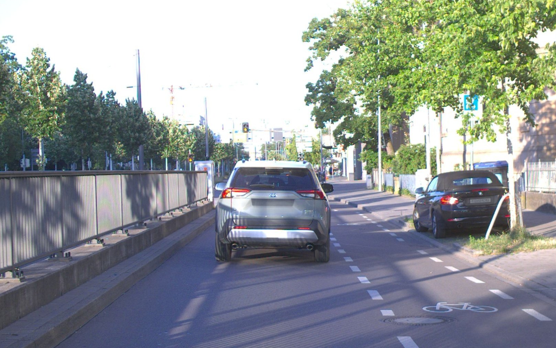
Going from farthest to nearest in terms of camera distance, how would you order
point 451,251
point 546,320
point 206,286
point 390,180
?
point 390,180, point 451,251, point 206,286, point 546,320

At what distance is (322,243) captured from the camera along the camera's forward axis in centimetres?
1796

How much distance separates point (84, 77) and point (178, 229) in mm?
34825

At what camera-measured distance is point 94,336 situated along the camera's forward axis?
10573 mm

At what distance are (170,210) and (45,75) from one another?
24.4 m

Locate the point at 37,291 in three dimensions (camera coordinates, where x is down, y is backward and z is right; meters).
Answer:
(1.07, -10.82, -2.21)

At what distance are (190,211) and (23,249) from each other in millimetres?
16953

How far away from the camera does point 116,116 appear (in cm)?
5698

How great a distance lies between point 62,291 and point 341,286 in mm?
4333

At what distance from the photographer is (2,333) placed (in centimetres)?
950

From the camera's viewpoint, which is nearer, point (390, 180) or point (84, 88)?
point (84, 88)

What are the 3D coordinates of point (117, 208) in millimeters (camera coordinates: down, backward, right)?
(489, -17057, -2327)

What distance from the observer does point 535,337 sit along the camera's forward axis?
1058cm

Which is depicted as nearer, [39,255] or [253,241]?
[39,255]

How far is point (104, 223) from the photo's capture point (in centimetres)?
1573

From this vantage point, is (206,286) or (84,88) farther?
(84,88)

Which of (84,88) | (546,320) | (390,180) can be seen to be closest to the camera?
(546,320)

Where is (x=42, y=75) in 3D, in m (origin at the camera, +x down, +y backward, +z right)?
(-3.92, -47.63, -9.47)

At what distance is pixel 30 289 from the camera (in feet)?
34.5

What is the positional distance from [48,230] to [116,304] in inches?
46.0

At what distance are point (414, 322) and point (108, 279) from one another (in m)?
4.38

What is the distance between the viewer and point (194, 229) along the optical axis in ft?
83.9

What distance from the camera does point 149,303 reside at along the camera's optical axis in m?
13.1
